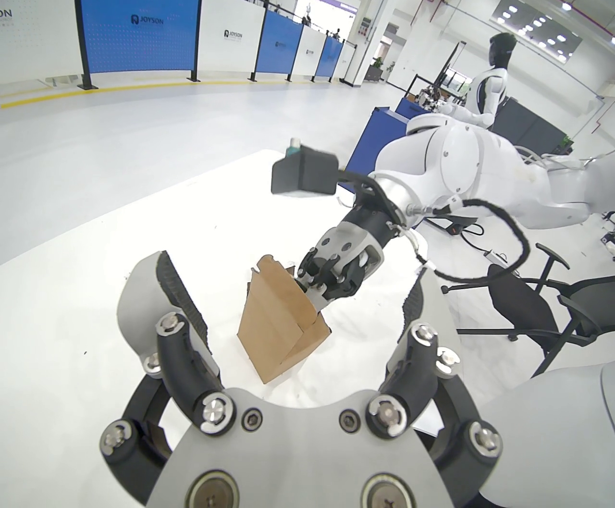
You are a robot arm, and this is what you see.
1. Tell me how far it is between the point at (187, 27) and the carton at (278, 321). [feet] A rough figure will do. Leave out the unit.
13
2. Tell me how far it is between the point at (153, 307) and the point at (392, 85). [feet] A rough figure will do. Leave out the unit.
25
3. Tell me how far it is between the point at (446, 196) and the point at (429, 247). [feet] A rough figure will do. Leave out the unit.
7
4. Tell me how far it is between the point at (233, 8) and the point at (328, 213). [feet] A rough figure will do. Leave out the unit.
13
